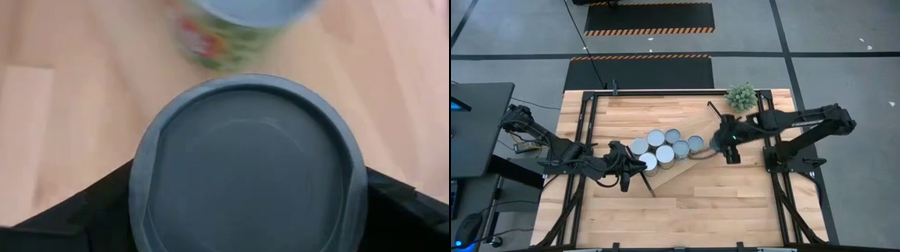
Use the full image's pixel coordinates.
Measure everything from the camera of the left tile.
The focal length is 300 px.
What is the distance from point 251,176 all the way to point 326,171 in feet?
0.069

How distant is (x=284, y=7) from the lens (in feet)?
0.387

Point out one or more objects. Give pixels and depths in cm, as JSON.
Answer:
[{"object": "can", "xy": [248, 187], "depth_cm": 8.5}]

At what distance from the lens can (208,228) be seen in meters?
0.083

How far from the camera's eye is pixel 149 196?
0.081 metres

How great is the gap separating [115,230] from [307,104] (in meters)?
0.060

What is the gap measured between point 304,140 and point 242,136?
0.059 ft

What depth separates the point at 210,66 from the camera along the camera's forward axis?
6.15 inches

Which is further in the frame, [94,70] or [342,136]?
[94,70]

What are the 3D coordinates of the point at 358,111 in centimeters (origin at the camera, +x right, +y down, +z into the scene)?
(8.0, -0.9, 18.2)

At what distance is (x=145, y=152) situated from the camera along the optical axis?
7.9 centimetres

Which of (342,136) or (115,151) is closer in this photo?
(342,136)

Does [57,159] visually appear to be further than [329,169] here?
Yes

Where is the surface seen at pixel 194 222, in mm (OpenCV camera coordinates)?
(-8, 26, 83)

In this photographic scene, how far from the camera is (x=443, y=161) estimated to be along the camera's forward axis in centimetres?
19.6

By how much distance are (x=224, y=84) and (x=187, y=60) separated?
81 millimetres

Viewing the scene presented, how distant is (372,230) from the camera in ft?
0.262

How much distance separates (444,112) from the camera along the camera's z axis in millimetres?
201
